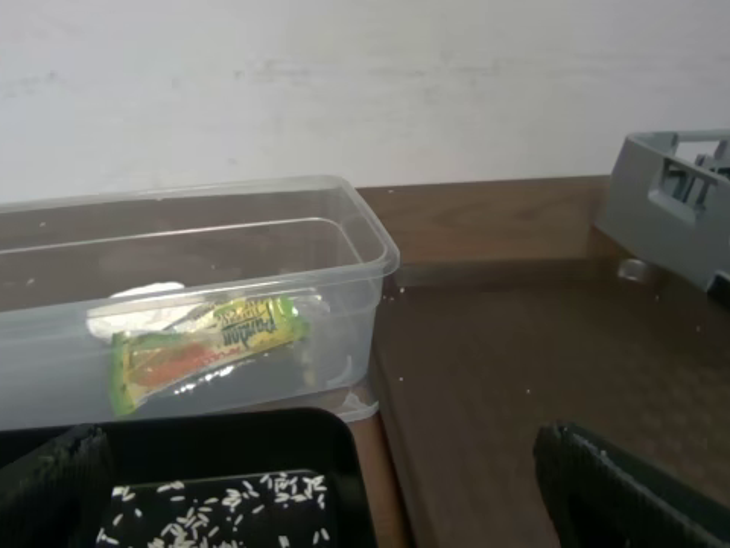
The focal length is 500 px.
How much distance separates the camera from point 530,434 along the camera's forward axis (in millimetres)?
309

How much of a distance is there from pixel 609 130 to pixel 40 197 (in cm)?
71.7

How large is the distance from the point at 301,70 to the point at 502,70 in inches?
9.50

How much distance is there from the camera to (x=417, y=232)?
53.9 cm

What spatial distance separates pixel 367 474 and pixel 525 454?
94 mm

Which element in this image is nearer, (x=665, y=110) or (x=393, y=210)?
(x=393, y=210)

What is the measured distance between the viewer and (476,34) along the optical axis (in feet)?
1.879

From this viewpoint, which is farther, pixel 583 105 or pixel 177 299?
pixel 583 105

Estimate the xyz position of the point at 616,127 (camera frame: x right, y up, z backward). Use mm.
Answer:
(332, 195, -684)

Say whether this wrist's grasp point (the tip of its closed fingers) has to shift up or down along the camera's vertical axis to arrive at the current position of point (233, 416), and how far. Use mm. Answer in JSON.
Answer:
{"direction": "down", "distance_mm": 40}

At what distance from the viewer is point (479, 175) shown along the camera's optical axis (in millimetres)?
667

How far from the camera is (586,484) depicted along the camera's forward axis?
0.274 ft

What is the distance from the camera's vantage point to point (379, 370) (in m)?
0.341

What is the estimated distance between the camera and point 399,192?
2.053ft

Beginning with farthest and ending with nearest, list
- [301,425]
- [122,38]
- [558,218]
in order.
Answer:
[558,218]
[122,38]
[301,425]

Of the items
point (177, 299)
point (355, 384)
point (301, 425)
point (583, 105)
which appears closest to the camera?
point (177, 299)

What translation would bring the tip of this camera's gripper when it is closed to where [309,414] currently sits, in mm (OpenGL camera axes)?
(-20, -39, -161)

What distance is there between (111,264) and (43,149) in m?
0.269

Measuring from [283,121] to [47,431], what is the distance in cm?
42.3

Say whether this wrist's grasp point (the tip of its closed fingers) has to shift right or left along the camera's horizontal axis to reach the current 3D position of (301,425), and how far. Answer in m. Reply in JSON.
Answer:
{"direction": "left", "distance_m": 0.024}

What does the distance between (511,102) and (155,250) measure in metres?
0.475

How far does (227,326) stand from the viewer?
0.842ft

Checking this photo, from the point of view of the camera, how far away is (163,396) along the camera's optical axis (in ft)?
0.884

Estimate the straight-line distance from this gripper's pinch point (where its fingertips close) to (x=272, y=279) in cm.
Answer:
16.3

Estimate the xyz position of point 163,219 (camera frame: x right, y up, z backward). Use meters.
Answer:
(-0.144, 0.038, -0.340)

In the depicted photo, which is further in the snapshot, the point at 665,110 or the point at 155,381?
the point at 665,110

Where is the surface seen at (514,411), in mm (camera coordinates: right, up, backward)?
(95, -88, -324)
